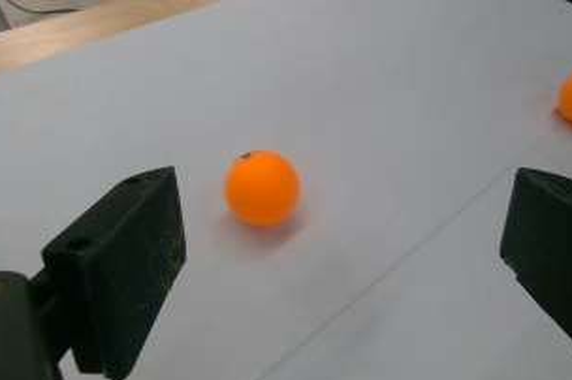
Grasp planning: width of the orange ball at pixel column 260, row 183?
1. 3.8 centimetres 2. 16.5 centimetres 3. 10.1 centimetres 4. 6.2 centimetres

1.

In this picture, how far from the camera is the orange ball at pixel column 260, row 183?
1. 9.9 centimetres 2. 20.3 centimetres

2.

